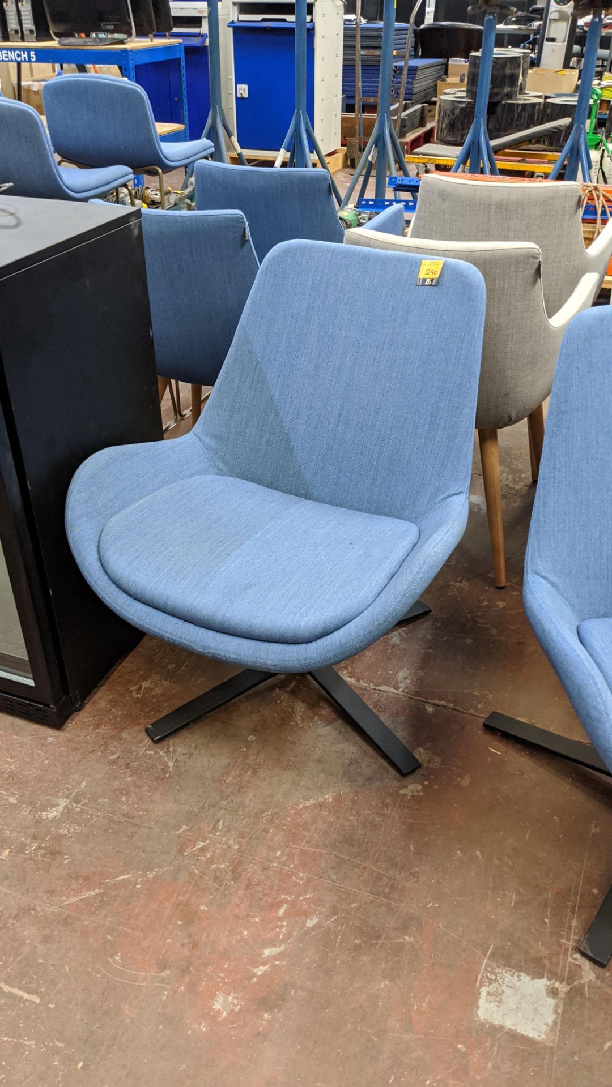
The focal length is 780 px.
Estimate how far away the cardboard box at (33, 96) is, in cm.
606.6
